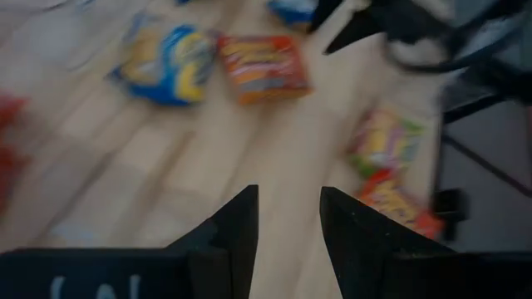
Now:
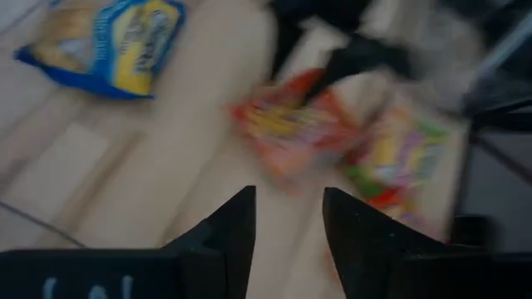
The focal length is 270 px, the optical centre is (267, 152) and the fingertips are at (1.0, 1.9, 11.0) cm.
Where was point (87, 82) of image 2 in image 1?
[154, 94]
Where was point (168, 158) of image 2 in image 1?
[213, 151]
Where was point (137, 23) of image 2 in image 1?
[188, 49]
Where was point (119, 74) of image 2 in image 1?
[178, 87]
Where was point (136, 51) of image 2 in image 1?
[190, 70]
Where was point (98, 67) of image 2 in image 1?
[163, 83]
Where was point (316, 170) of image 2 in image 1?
[324, 158]
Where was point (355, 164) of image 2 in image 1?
[353, 153]
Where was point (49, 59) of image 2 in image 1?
[131, 77]
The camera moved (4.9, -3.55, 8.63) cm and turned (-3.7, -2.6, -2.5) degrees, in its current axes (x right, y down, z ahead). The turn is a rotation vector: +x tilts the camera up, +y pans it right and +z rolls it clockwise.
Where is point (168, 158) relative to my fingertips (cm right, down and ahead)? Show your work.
In image 1: (213, 151)
Lens distortion: small
Corrected for the turn = (213, 151) rotated by (3.7, 2.6, 2.5) degrees = (226, 132)
Disparity in x = 226 − 168 = 58 px
Pixels from centre = 226 − 267 = -41 px
Depth = (focal length × move right − pixels from centre × move ahead) / disparity = (270 × 4.9 − (-41) × 8.63) / 58 = (1323 − (-353.83)) / 58 = 1676.83 / 58 = 28.9 cm
Right of the camera = (x − centre x) × depth / focal length = (168 − 267) × 28.9 / 270 = -10.6 cm
Down from the camera = (y − centre y) × depth / focal length = (158 − 152) × 28.9 / 270 = 0.6 cm
Offset = (right, down, depth) − fingertips = (-10.6, 0.6, 28.9) − (1.0, 1.9, 11.0) = (-11.6, -1.3, 17.9) cm
Between the fingers? no
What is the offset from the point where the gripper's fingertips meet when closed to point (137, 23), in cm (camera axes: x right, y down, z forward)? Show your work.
In image 1: (188, 49)
Lens distortion: small
Corrected for the turn = (188, 49) rotated by (3.7, 2.6, 2.5) degrees = (204, 27)
Disparity in x = 204 − 137 = 67 px
Pixels from centre = 204 − 267 = -63 px
Depth = (focal length × move right − pixels from centre × move ahead) / disparity = (270 × 4.9 − (-63) × 8.63) / 67 = (1323 − (-543.69)) / 67 = 1866.69 / 67 = 27.9 cm
Right of the camera ≈ -13.6 cm
Down from the camera ≈ -13.4 cm
Offset = (right, down, depth) − fingertips = (-13.6, -13.4, 27.9) − (1.0, 1.9, 11.0) = (-14.6, -15.3, 16.9) cm
Between the fingers? no
